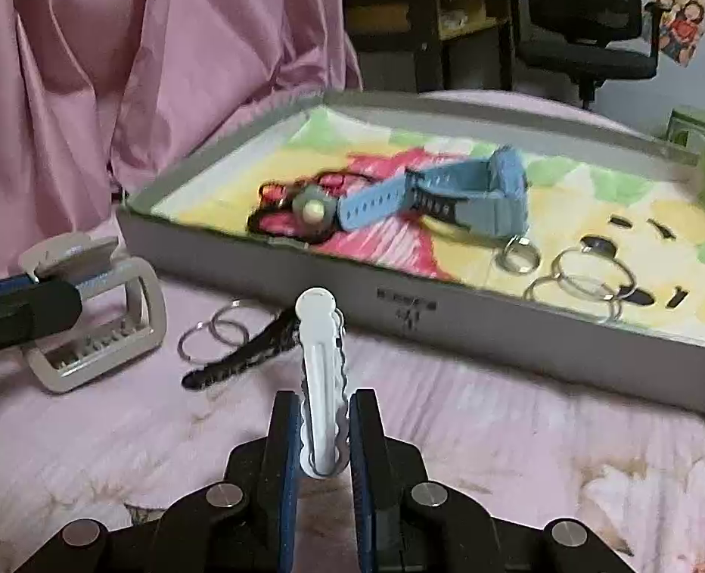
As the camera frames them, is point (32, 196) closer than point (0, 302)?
No

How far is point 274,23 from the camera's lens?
77.4 cm

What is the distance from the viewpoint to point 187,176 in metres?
0.277

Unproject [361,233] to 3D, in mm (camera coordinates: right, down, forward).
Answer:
(5, -29, 255)

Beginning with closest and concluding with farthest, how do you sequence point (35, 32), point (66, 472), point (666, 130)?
point (66, 472)
point (35, 32)
point (666, 130)

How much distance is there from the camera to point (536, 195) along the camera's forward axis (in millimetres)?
285

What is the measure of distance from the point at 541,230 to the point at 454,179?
0.198 feet

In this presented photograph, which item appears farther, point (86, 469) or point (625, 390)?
point (625, 390)

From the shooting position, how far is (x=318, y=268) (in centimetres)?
18.1

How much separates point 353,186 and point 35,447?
241mm

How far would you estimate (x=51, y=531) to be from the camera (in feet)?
0.323

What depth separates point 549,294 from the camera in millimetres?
206

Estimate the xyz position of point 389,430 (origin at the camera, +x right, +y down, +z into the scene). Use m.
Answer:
(0.013, 0.047, 0.147)

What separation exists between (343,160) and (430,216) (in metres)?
0.110

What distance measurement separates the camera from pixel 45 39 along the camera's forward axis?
1.275 feet

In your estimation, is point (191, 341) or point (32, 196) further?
point (32, 196)

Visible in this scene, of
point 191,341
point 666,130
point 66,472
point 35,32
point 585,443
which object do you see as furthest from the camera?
point 666,130

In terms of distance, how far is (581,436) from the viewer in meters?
0.143

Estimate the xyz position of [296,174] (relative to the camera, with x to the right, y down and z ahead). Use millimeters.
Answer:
(-39, -80, 323)

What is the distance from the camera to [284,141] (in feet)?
1.196

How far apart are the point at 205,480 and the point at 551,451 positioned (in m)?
0.110

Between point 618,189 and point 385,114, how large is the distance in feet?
0.672

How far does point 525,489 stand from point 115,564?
116 millimetres
